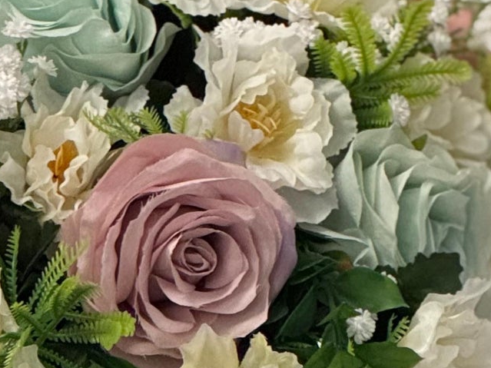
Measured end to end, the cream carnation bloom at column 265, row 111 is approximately 2.8 inches.
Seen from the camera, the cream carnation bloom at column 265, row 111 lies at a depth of 28.2 inches.
